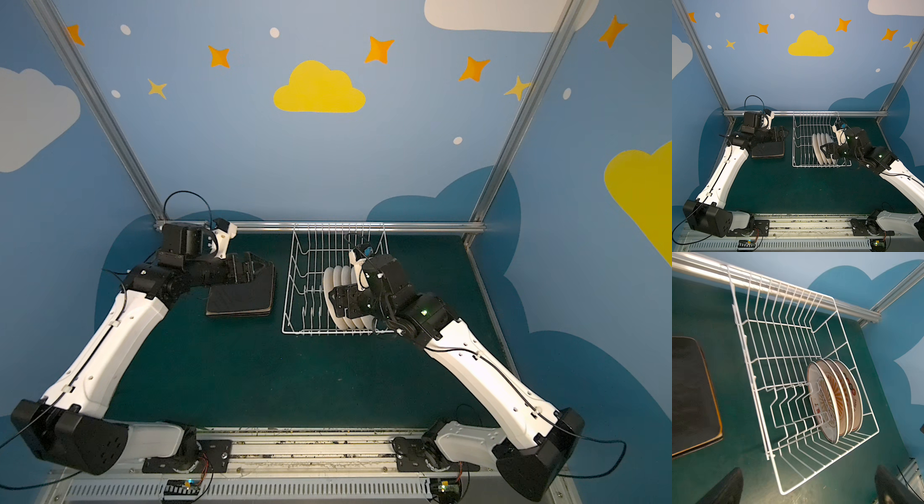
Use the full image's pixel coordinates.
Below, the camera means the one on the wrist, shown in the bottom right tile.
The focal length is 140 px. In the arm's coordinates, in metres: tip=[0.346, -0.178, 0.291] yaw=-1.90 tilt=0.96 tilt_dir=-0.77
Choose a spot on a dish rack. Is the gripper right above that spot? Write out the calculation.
Dish rack: pixel (784, 345)
Going straight down, the gripper lands at: (741, 458)
Gap right in the picture ~ 0.079 m
Gap up in the picture ~ 0.304 m
Picture right, in the arm's axes = (cos(yaw), sin(yaw)) = (cos(-1.90), sin(-1.90)) = (-0.323, -0.946)
Picture up, in the arm's axes = (-sin(yaw), cos(yaw)) = (0.946, -0.323)
Move = gap right * picture right + gap up * picture up = 0.079 * (-0.323, -0.946) + 0.304 * (0.946, -0.323) = (0.262, -0.173) m
Target = tip + move = (0.346, -0.178) + (0.262, -0.173) = (0.608, -0.351) m
Distance to move = sqrt(0.262**2 + (-0.173)**2) = 0.314 m
Lined up (within 0.02 m)? 0.314 >= 0.02, so no
